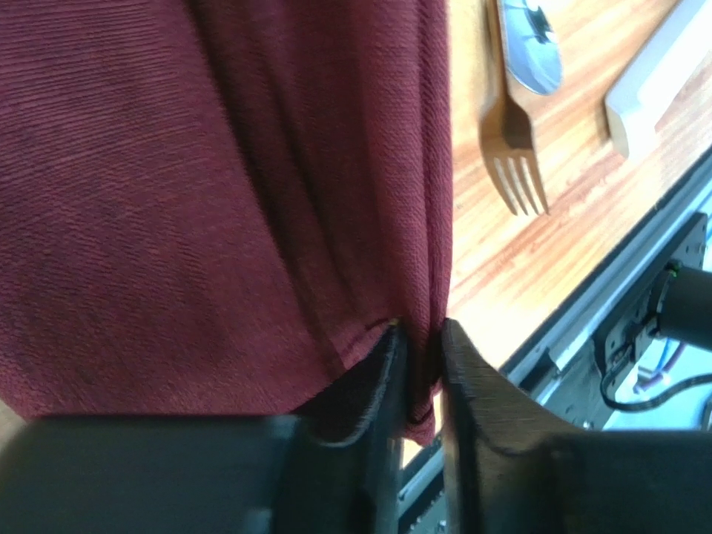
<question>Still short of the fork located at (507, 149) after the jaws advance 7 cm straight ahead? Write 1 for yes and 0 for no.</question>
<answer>1</answer>
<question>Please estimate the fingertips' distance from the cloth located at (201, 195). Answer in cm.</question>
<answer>About 7 cm</answer>
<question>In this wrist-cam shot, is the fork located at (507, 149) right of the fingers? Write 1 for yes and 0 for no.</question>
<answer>1</answer>
